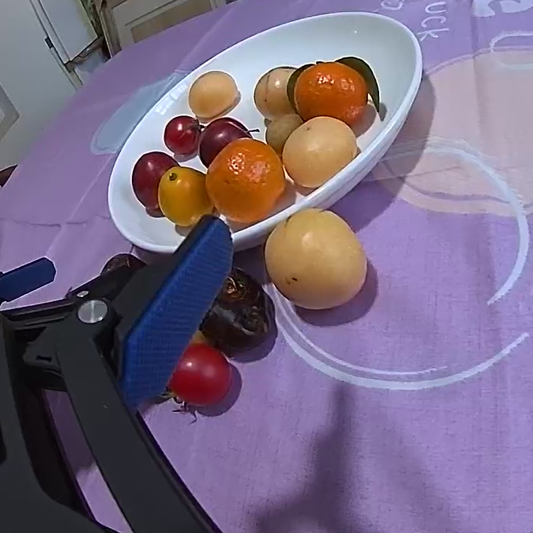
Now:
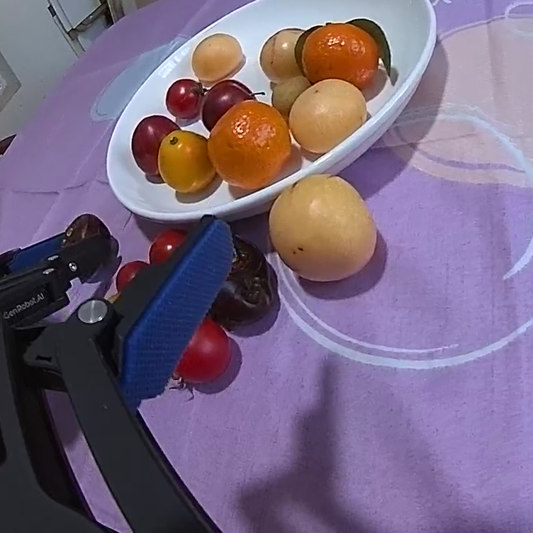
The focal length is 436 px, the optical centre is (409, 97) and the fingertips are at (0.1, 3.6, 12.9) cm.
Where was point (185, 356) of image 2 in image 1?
[187, 377]
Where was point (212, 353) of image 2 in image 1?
[214, 377]
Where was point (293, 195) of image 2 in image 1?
[287, 229]
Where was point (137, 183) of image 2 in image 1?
[138, 216]
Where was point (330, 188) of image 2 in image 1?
[322, 222]
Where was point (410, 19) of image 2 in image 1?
[398, 56]
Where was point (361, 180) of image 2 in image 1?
[352, 213]
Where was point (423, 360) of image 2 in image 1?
[413, 381]
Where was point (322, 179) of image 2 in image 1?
[314, 213]
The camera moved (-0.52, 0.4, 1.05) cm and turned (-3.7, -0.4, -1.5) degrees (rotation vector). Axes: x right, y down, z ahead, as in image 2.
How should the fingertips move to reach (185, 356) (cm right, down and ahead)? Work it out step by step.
In image 1: (187, 377)
Lens distortion: too large to triangulate
Estimated depth ≈ 13.9 cm
Right of the camera ≈ -9.3 cm
Down from the camera ≈ 10.7 cm
Offset = (right, down, depth) - fingertips = (-9.3, 10.7, 13.9) - (0.1, 3.6, 12.9) = (-9.4, 7.1, 1.0) cm
Would the fingertips close on that exact spot? no
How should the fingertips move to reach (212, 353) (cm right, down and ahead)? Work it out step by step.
In image 1: (214, 377)
Lens distortion: too large to triangulate
Estimated depth ≈ 14.6 cm
Right of the camera ≈ -8.2 cm
Down from the camera ≈ 10.7 cm
Offset = (right, down, depth) - fingertips = (-8.2, 10.7, 14.6) - (0.1, 3.6, 12.9) = (-8.3, 7.1, 1.7) cm
Would the fingertips close on that exact spot? no
